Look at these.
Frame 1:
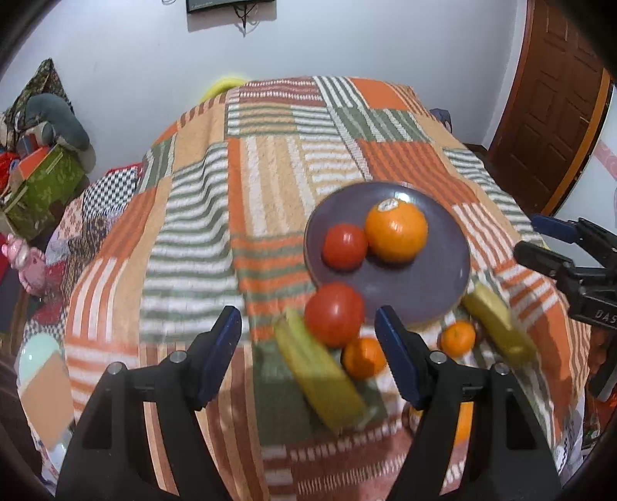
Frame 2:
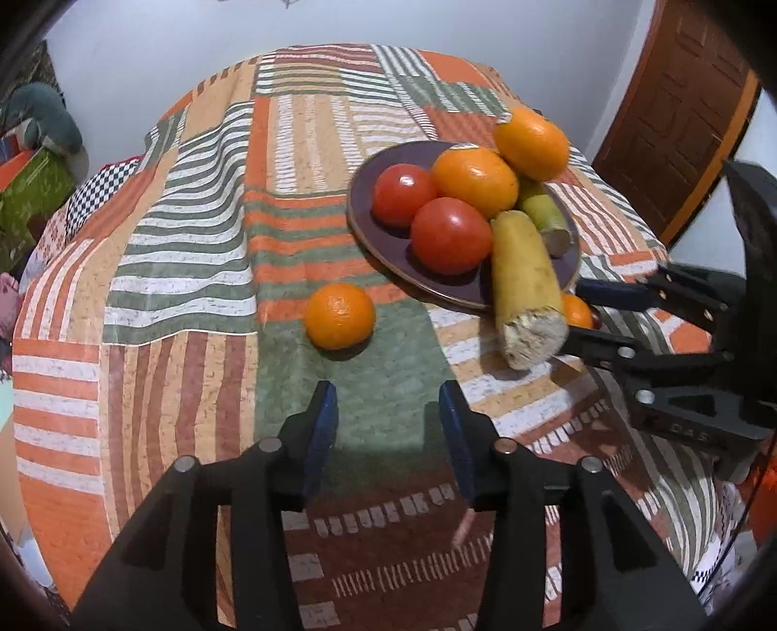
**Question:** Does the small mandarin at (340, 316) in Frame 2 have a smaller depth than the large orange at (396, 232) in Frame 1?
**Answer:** yes

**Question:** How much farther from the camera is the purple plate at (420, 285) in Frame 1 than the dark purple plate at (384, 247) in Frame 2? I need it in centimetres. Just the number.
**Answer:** 3.9

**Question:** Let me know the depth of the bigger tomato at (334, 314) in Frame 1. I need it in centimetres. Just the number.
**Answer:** 16.6

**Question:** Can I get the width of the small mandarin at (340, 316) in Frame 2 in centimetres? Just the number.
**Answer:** 3.6

